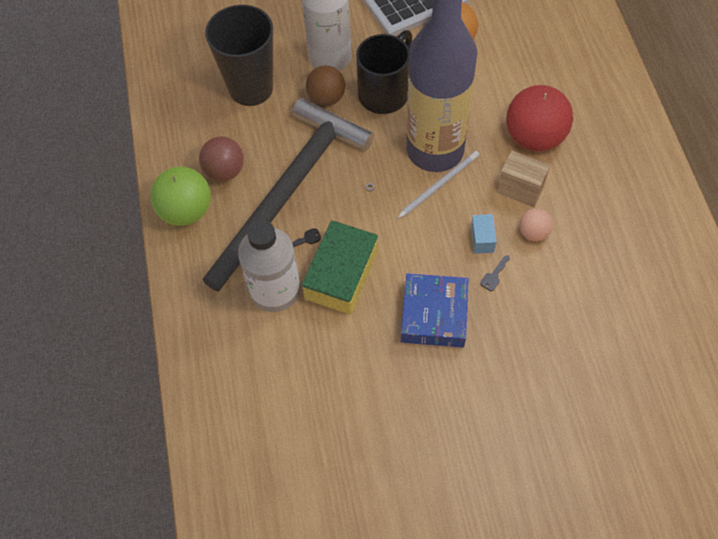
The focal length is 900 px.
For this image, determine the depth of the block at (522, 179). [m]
1.094
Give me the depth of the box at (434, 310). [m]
1.041
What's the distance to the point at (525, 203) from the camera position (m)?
1.134
